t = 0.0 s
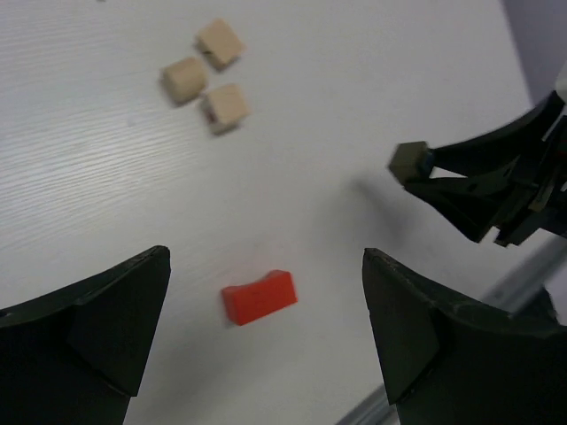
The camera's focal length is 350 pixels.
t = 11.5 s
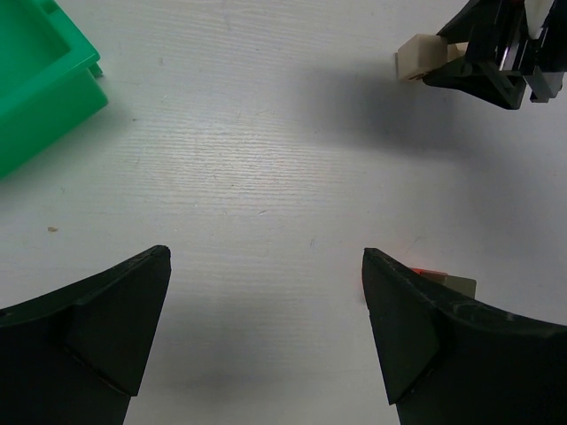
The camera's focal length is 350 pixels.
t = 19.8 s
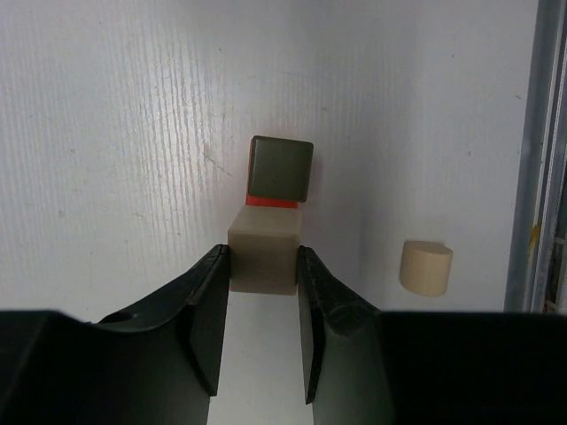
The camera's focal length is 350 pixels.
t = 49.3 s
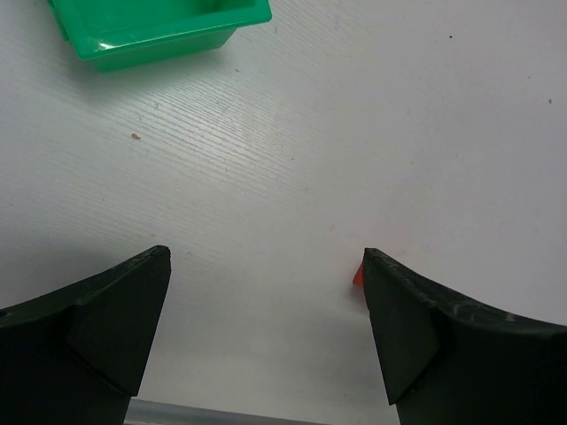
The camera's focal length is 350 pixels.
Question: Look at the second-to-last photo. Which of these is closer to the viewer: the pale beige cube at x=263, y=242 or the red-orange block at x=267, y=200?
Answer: The pale beige cube.

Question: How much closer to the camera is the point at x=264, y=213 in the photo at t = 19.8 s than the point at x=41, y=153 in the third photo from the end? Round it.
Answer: 0.09 meters.

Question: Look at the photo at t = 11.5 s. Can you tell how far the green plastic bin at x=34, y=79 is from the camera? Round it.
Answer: About 0.18 meters.

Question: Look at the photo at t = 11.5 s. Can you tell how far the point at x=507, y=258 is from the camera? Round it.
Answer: About 0.33 meters.

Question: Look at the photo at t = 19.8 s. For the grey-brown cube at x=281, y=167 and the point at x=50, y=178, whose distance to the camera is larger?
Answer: The point at x=50, y=178.

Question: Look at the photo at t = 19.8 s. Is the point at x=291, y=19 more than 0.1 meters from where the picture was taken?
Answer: Yes.

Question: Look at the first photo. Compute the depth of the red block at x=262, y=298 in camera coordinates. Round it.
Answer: About 0.30 meters.

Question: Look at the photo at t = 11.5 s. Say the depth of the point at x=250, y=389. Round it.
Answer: About 0.28 meters.

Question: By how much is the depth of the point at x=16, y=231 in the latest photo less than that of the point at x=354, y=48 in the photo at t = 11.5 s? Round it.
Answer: 0.06 meters.

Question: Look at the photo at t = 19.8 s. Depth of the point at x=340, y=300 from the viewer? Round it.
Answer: About 0.09 meters.

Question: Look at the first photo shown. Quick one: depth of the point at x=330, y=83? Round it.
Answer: About 0.39 meters.

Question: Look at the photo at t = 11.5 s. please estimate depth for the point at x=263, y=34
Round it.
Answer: About 0.29 meters.

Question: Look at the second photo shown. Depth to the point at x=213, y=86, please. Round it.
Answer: About 0.28 meters.

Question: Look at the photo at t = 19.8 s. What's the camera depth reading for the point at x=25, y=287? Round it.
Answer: About 0.23 meters.

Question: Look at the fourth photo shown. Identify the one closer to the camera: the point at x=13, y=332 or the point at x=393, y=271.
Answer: The point at x=13, y=332.

